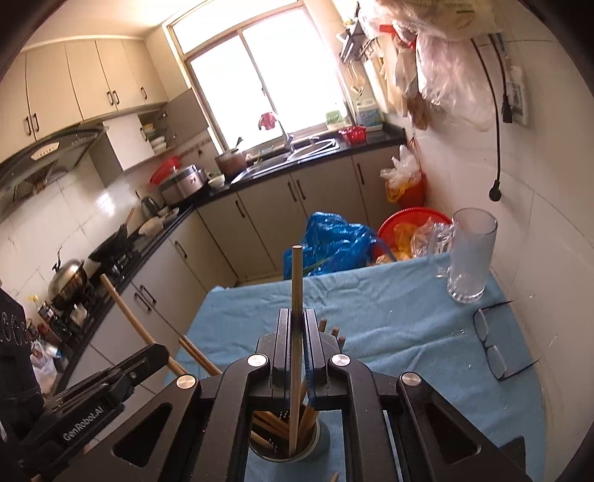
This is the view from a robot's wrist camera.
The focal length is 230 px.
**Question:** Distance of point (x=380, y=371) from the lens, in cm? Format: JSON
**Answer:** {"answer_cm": 29.5}

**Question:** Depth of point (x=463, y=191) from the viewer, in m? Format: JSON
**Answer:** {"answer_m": 0.581}

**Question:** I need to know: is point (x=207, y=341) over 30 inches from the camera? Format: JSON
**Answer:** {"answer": false}

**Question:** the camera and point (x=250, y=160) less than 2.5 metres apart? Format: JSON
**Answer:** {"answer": true}

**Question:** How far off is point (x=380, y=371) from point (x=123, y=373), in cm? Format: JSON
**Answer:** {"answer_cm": 32.5}

